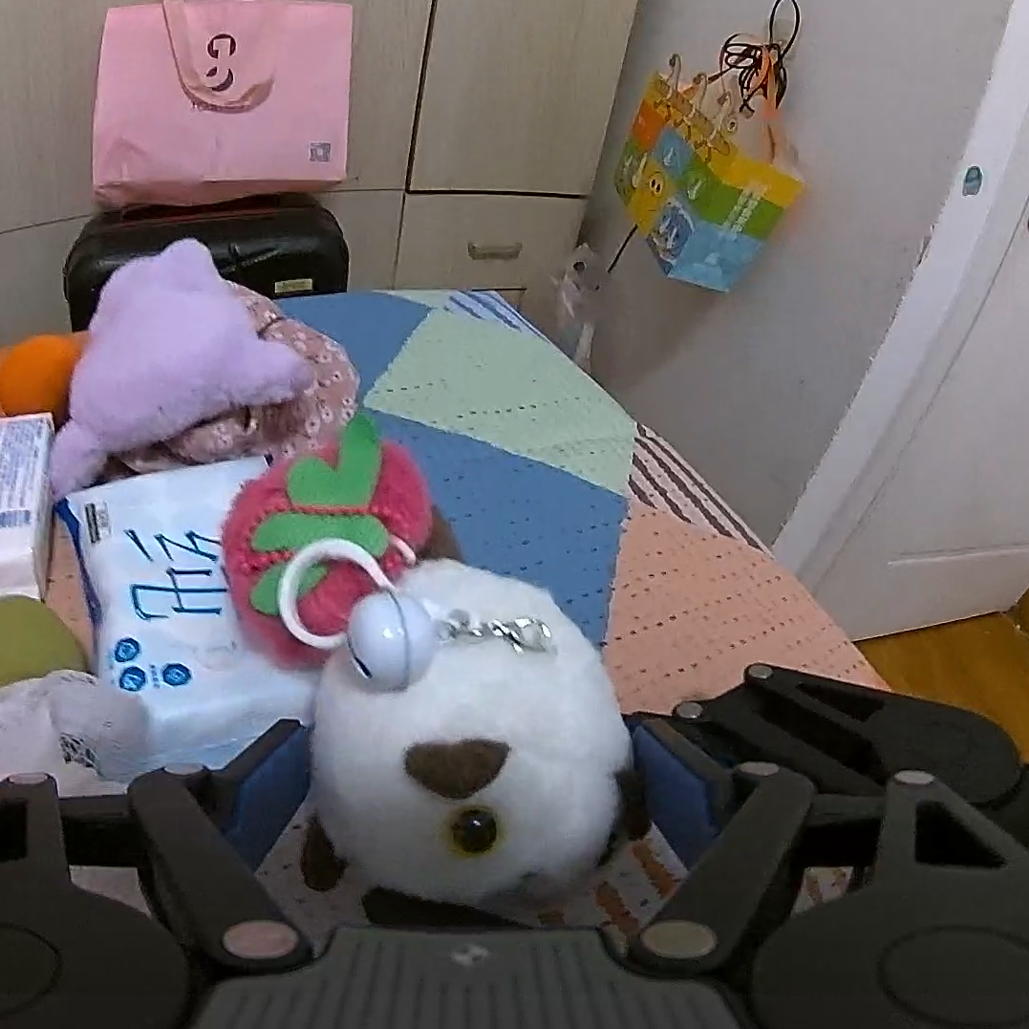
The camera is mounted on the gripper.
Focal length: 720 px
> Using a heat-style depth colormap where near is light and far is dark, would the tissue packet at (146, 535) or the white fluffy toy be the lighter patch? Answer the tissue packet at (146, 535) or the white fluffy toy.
The white fluffy toy.
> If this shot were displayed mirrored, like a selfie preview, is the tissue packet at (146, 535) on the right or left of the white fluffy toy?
Right.
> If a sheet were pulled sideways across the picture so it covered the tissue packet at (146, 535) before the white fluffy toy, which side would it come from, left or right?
Left.
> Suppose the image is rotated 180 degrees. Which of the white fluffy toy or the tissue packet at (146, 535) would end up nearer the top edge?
The white fluffy toy.
